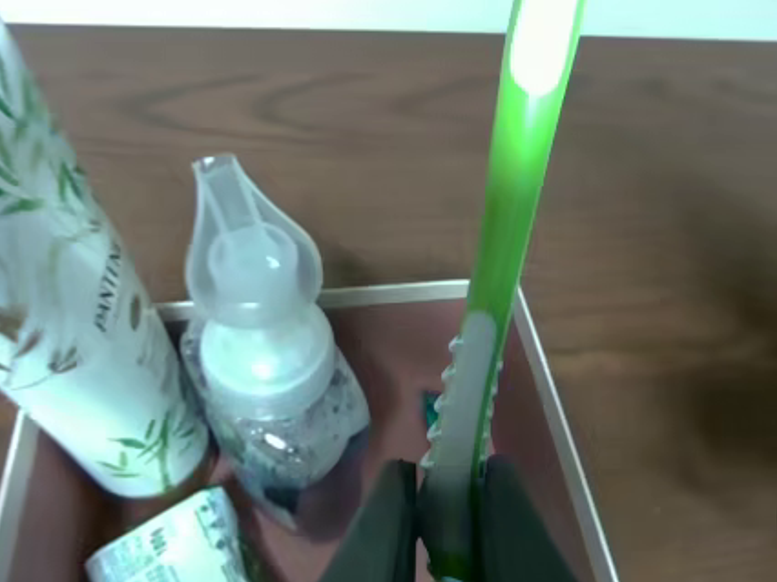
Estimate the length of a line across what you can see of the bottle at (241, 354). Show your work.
Physical size ≈ 5.1 cm
Edges: (188, 372), (329, 327)
Apparent size = √((329 - 188)² + (372 - 327)²) = 148 px
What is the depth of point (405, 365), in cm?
30.4
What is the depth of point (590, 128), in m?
0.472
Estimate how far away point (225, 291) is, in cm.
15.4
